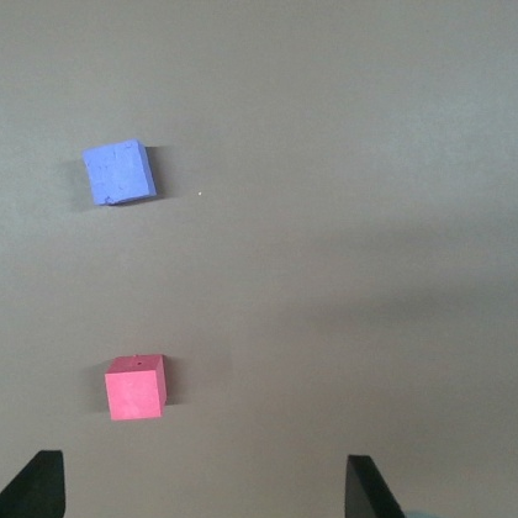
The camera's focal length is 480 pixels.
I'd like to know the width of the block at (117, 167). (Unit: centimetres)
About 6.6 cm
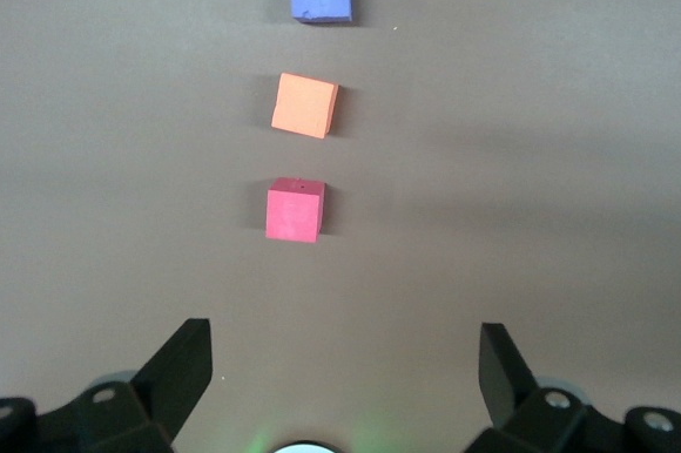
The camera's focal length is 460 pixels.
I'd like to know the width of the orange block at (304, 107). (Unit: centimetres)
About 6.1 cm
